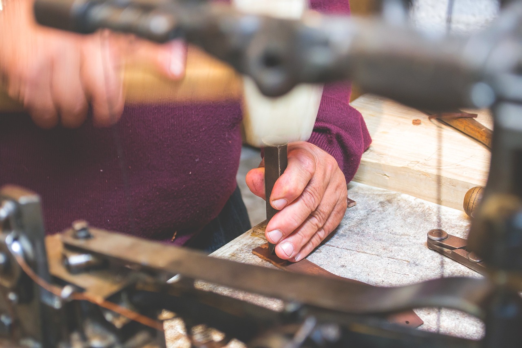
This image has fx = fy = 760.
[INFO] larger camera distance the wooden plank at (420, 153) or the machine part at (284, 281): wooden plank
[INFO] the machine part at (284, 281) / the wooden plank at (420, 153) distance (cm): 44
